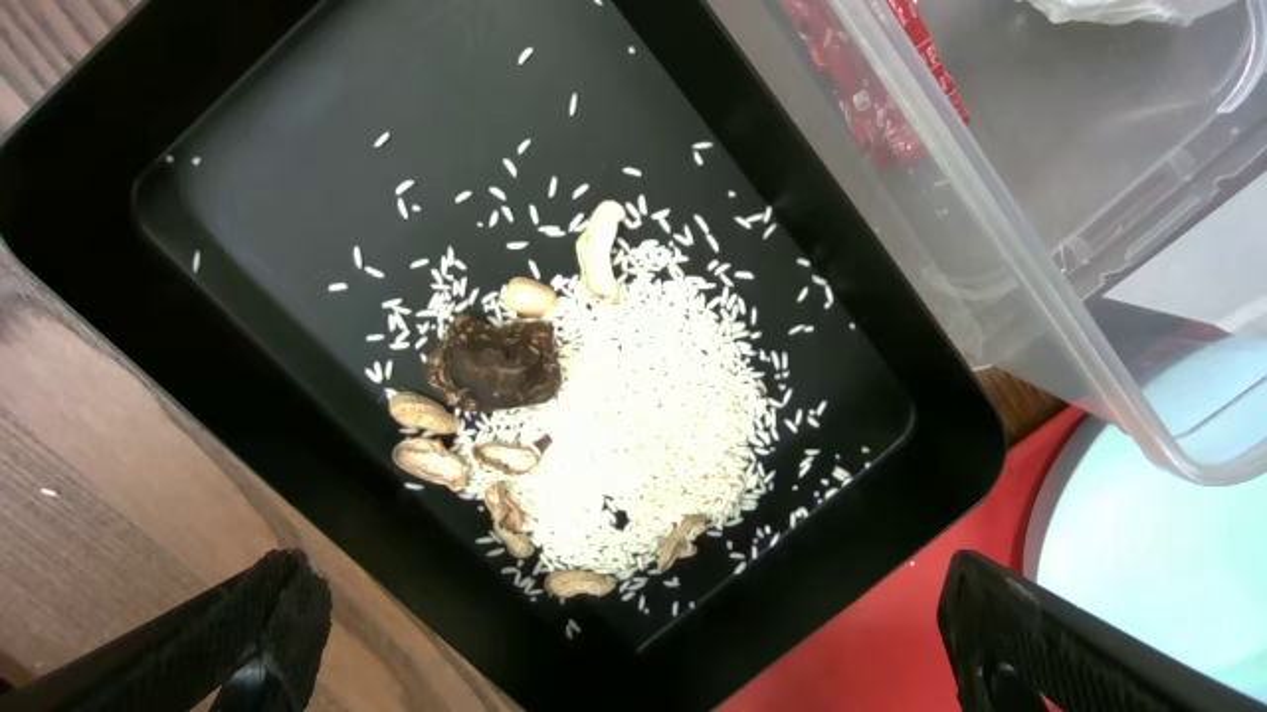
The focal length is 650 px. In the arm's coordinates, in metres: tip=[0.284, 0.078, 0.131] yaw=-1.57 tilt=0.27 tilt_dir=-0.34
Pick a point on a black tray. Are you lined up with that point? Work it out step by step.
Black tray: at (258, 355)
Where the gripper would land: (595, 375)
Offset right in the picture ≈ -0.115 m
Offset up in the picture ≈ 0.008 m
Picture right, in the arm's axes = (cos(yaw), sin(yaw)) = (cos(-1.57), sin(-1.57)) = (0.001, -1.000)
Picture up, in the arm's axes = (-sin(yaw), cos(yaw)) = (1.000, 0.001)
Move = offset right × picture right + offset up × picture up = -0.115 × (0.001, -1.000) + 0.008 × (1.000, 0.001) = (0.008, 0.115) m
New position = tip + move = (0.284, 0.078) + (0.008, 0.115) = (0.292, 0.193) m
Length of the move = √(0.008² + 0.115²) = 0.115 m
Lined up (within 0.02 m)? 0.115 ≥ 0.02, so no
